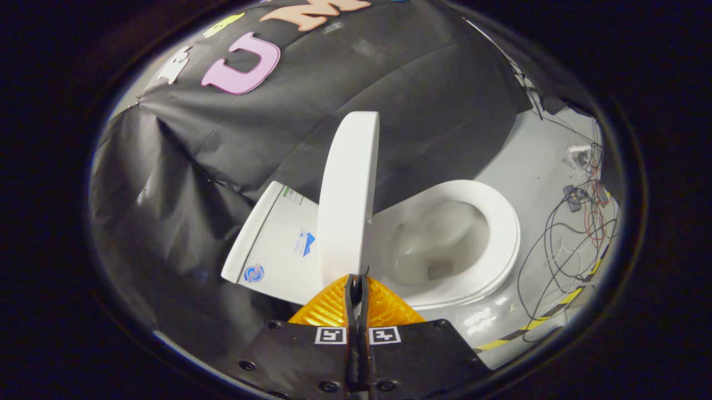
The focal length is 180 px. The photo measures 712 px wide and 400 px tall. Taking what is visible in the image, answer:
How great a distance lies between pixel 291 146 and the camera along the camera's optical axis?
0.564 m

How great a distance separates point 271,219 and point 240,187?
34.9 cm

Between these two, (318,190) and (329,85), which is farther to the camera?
(318,190)

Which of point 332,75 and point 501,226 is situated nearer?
point 501,226

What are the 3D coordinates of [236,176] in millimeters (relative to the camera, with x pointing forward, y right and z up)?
(591, -488, 141)

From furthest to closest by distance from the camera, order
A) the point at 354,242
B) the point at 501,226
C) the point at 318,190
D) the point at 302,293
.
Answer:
the point at 318,190 > the point at 302,293 > the point at 501,226 > the point at 354,242

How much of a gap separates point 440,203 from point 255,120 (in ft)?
2.051

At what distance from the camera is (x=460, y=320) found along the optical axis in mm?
460

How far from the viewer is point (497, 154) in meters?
0.657

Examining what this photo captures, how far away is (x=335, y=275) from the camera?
134 millimetres

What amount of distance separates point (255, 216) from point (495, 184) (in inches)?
36.49

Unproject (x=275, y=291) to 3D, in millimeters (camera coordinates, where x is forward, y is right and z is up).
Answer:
(340, -194, -220)

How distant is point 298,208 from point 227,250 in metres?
0.288

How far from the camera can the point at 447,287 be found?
26.5 cm

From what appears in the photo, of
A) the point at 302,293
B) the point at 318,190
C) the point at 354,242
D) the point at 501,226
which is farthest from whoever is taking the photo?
the point at 318,190

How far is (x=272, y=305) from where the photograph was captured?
45.8 cm

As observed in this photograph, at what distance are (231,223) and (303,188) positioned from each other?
31.9 cm

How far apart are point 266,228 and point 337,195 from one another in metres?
0.352

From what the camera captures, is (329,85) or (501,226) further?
(329,85)

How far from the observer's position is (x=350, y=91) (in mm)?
441

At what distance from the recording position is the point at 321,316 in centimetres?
8.2

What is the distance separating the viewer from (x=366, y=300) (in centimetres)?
9.7

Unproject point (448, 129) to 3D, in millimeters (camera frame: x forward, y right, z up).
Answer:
(552, 319, 324)
